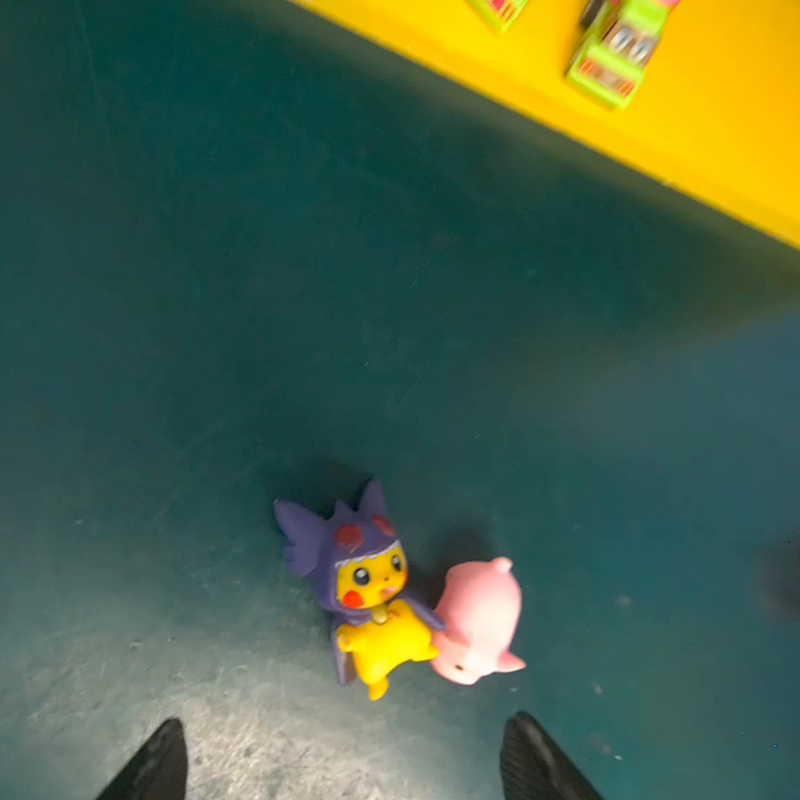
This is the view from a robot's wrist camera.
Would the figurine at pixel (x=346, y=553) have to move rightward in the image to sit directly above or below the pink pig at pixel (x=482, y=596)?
Yes.

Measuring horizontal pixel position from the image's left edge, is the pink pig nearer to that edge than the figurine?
No.

